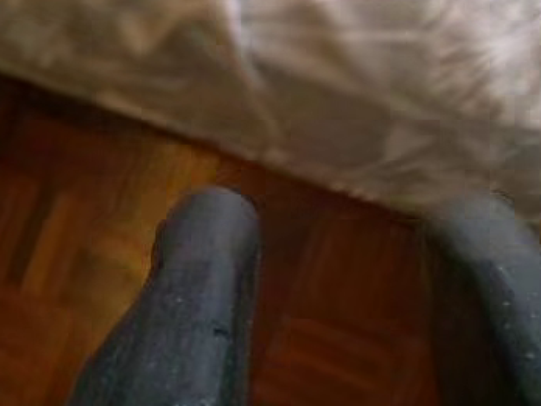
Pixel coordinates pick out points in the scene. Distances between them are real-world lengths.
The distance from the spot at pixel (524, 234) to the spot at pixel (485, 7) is 21.2 centimetres.
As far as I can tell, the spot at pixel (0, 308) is 83.1 centimetres from the camera.
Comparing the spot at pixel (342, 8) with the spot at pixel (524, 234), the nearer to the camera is the spot at pixel (524, 234).
